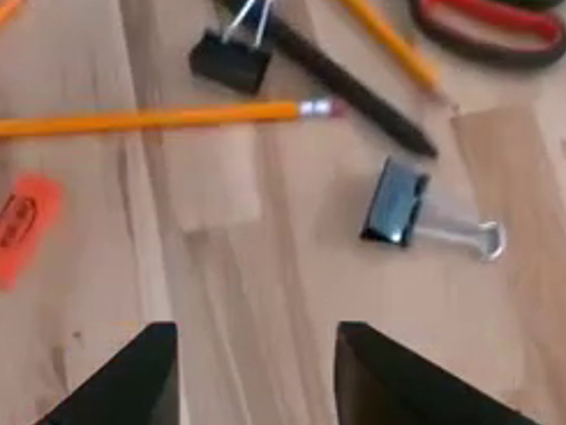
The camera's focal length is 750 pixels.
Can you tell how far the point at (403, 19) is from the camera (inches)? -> around 14 inches
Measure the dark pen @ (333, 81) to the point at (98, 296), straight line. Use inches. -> around 5 inches
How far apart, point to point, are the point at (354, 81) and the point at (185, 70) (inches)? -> around 3 inches
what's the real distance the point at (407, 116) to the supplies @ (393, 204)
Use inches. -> around 2 inches
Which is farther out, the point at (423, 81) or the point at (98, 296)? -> the point at (423, 81)
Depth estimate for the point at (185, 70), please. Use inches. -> around 13 inches
